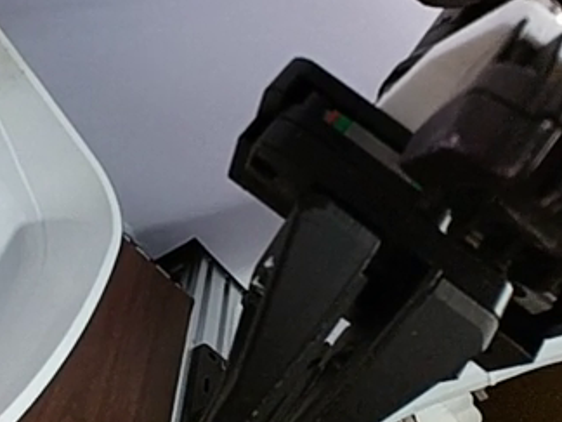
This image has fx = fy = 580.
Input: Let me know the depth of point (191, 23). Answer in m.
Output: Approximately 0.473 metres.
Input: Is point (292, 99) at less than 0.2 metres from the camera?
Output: Yes.
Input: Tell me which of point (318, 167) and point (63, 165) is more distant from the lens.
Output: Point (63, 165).
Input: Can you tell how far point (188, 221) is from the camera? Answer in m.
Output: Approximately 0.603 metres.
